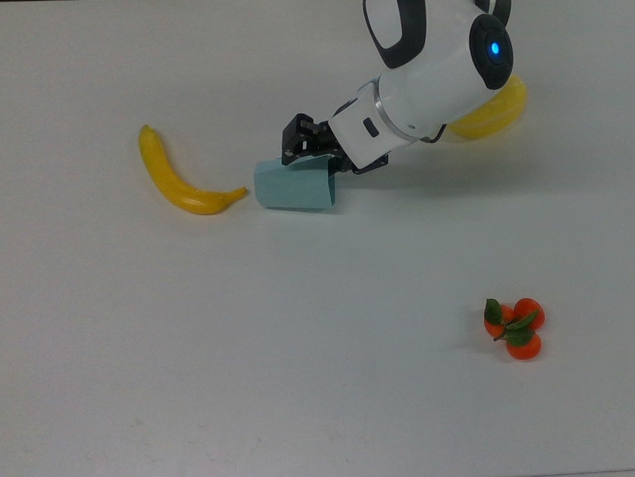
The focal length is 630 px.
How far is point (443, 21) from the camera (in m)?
0.607
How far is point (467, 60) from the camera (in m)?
0.591
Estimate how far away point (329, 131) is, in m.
0.760
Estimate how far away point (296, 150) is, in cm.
80.8
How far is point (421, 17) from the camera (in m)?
0.617
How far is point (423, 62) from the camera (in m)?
0.621
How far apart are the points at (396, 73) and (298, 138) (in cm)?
17.5
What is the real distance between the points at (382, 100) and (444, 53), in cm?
10.2
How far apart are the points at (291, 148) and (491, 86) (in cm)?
29.3
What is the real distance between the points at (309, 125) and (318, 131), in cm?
1.4
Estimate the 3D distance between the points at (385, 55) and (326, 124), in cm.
15.0
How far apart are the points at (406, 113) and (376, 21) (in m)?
0.098
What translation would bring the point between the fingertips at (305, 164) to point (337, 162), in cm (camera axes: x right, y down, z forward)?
4.5, -0.1, -0.8
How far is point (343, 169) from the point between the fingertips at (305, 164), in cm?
5.7
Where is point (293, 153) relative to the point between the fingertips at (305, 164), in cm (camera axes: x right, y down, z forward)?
-0.7, -0.8, -6.0
